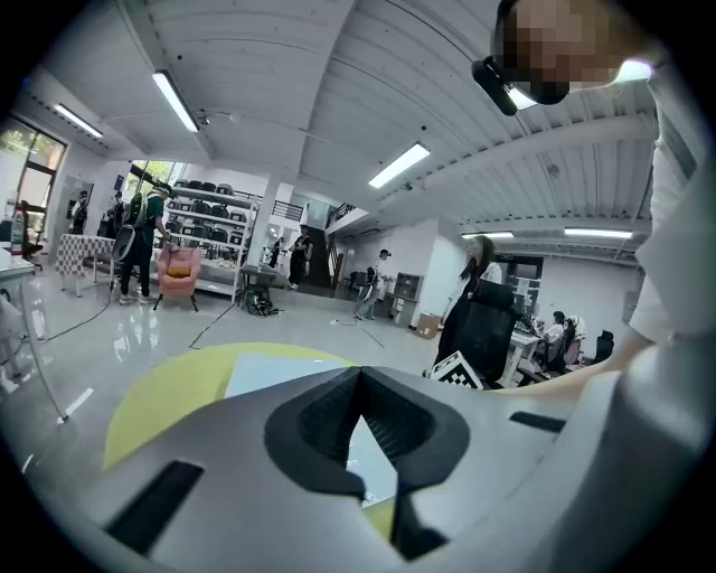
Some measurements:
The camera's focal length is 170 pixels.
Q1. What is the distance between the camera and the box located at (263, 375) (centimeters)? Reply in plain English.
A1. Measured from the camera, the box located at (263, 375) is 27.3 centimeters away.

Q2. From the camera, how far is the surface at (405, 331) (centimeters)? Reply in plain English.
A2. From the viewpoint of this photo, the surface at (405, 331) is 360.2 centimeters away.

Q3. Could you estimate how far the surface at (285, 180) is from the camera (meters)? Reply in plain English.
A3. The distance between the lens and the surface at (285, 180) is 3.093 meters.

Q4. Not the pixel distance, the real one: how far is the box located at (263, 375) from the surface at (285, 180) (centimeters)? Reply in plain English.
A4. Measured point to point, the box located at (263, 375) and the surface at (285, 180) are 393.7 centimeters apart.

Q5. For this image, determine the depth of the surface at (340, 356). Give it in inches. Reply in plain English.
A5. Seen from the camera, the surface at (340, 356) lies at a depth of 76.3 inches.

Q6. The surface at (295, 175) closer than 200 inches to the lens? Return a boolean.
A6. true

